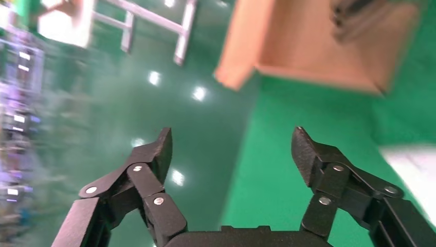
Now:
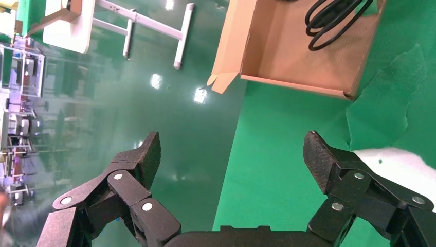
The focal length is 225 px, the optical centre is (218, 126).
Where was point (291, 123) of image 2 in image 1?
[312, 120]
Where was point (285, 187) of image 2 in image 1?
[304, 188]
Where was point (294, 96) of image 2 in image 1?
[315, 90]
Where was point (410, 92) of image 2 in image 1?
out of view
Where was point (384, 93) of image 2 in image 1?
[421, 87]
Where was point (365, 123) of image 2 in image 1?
[398, 120]
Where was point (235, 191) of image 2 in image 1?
[247, 191]
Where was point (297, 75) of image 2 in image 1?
[320, 68]
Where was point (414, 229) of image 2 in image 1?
on the gripper
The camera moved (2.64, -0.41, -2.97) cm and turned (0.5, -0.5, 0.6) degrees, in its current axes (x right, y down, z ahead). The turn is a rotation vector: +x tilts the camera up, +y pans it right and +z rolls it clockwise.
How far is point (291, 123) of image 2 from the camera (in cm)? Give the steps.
Same point in image 1: (312, 120)
Lens distortion: small
Corrected for the turn = (312, 120) rotated by (-0.5, 0.5, -0.6) degrees = (314, 121)
Shift in x = 314 - 291 = 23 px
Pixels from centre = 314 - 218 = 96 px
Depth = (focal length × move right - pixels from centre × move ahead) / shift = (225 × 2.64 - 96 × (-2.97)) / 23 = (594 - (-285.12)) / 23 = 879.12 / 23 = 38.2 cm
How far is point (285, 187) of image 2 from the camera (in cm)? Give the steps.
Same point in image 1: (304, 188)
Lens distortion: small
Corrected for the turn = (304, 188) rotated by (-0.5, 0.5, -0.6) degrees = (307, 189)
Shift in x = 307 - 285 = 22 px
Pixels from centre = 307 - 218 = 89 px
Depth = (focal length × move right - pixels from centre × move ahead) / shift = (225 × 2.64 - 89 × (-2.97)) / 22 = (594 - (-264.33)) / 22 = 858.33 / 22 = 39.0 cm
